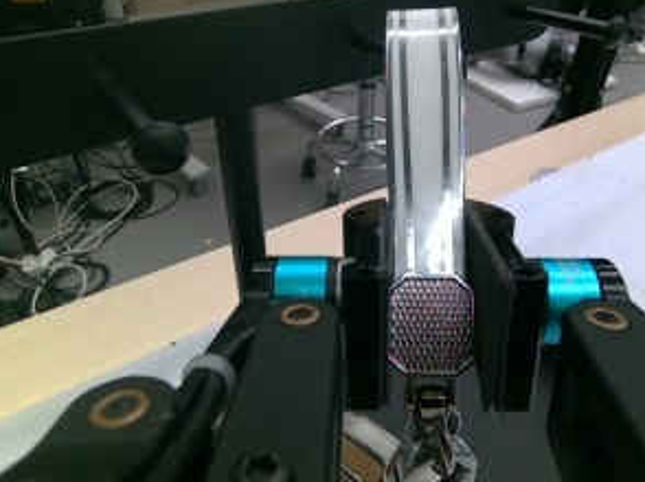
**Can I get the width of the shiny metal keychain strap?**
Maybe 0.013 m.

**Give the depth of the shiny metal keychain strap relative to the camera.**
Depth: 0.084 m.

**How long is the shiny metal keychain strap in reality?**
My estimate is 0.072 m.

